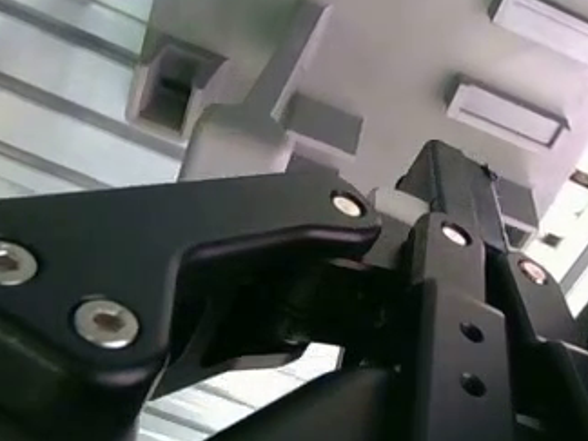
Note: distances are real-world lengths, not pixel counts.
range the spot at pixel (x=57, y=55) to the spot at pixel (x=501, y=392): 33.5 centimetres
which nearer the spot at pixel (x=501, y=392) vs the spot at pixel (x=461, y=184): the spot at pixel (x=501, y=392)
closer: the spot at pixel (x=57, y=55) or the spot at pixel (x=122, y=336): the spot at pixel (x=122, y=336)
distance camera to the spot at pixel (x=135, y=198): 9.7 centimetres
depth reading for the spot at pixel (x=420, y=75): 33.6 centimetres
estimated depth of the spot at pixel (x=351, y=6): 32.5 centimetres
